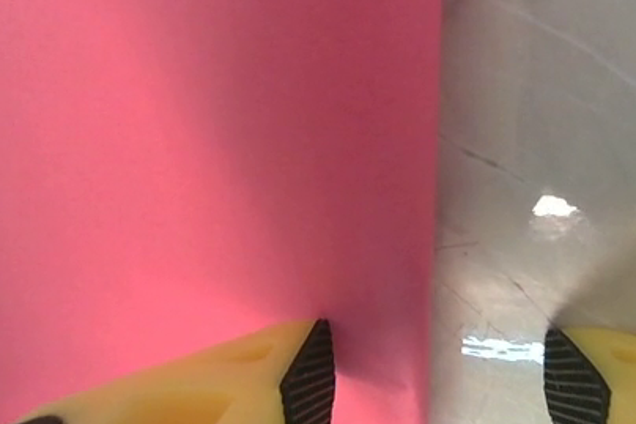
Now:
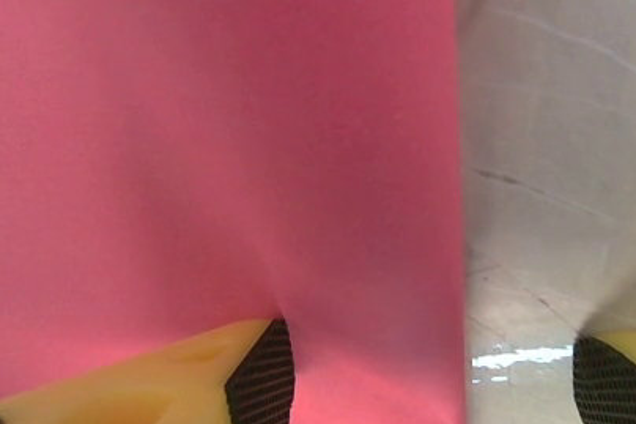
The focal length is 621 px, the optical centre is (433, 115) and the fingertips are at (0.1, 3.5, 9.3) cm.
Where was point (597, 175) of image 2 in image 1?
[575, 171]
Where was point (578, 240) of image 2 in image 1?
[554, 232]
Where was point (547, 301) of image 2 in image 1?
[521, 286]
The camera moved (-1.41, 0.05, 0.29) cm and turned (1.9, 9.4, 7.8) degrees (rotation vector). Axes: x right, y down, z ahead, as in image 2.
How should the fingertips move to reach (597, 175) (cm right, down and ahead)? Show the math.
Match in image 1: (575, 171)
Lens distortion: small
Corrected for the turn = (575, 171) rotated by (-1.9, -9.4, -7.8) degrees = (479, 178)
Parallax in x = 479 - 597 = -118 px
Pixels from centre = 479 - 433 = 46 px
Depth = (focal length * move right - pixels from centre * move ahead) / parallax = (621 * (-1.41) - 46 * 0.29) / (-118) = (-875.61 - 13.34) / (-118) = -888.95 / (-118) = 7.5 cm
Right of the camera = (x - centre x) * depth / focal length = (597 - 433) * 7.5 / 621 = 2.0 cm
Down from the camera = (y - centre y) * depth / focal length = (175 - 115) * 7.5 / 621 = 0.7 cm
Offset = (right, down, depth) - fingertips = (2.0, 0.7, 7.5) - (0.1, 3.5, 9.3) = (1.9, -2.8, -1.8) cm
Between the fingers? no
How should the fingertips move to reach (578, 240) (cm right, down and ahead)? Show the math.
Match in image 1: (554, 232)
Lens distortion: small
Corrected for the turn = (554, 232) rotated by (-1.9, -9.4, -7.8) degrees = (467, 240)
Parallax in x = 467 - 578 = -111 px
Pixels from centre = 467 - 433 = 34 px
Depth = (focal length * move right - pixels from centre * move ahead) / parallax = (621 * (-1.41) - 34 * 0.29) / (-111) = (-875.61 - 9.86) / (-111) = -885.47 / (-111) = 8.0 cm
Right of the camera = (x - centre x) * depth / focal length = (578 - 433) * 8.0 / 621 = 1.9 cm
Down from the camera = (y - centre y) * depth / focal length = (240 - 115) * 8.0 / 621 = 1.6 cm
Offset = (right, down, depth) - fingertips = (1.9, 1.6, 8.0) - (0.1, 3.5, 9.3) = (1.8, -1.9, -1.3) cm
Between the fingers? no
